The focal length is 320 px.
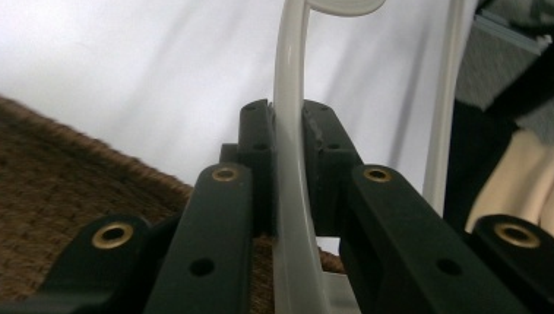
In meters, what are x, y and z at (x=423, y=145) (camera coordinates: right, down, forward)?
(0.153, -0.012, 0.337)

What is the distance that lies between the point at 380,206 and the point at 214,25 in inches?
12.84

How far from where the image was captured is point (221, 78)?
0.32 meters

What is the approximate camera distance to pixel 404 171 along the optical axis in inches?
12.78

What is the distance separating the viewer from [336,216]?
87 millimetres

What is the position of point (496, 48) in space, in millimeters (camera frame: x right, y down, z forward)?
(772, -381, 1138)

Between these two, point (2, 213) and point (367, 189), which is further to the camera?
point (2, 213)

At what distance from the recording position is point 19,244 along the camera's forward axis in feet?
0.81

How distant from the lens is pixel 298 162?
8.9 cm

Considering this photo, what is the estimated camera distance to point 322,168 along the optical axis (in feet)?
0.27

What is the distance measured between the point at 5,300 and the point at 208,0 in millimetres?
334

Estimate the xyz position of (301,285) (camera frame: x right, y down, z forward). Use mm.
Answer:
(6, 30, 73)

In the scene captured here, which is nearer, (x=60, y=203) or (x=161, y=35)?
(x=60, y=203)

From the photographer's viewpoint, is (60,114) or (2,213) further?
(60,114)

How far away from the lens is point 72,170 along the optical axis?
0.888ft

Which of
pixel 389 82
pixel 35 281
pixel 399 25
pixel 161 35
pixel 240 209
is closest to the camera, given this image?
pixel 240 209

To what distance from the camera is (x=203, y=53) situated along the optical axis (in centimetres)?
32.9

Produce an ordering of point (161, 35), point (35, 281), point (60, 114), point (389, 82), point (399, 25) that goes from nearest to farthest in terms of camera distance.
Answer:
point (35, 281) → point (60, 114) → point (161, 35) → point (389, 82) → point (399, 25)

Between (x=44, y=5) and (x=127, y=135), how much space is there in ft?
0.56

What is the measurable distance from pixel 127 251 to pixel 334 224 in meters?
0.05

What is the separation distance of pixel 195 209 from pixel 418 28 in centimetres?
40.3

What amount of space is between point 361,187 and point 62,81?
0.33 m

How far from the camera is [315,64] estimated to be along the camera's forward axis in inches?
13.64
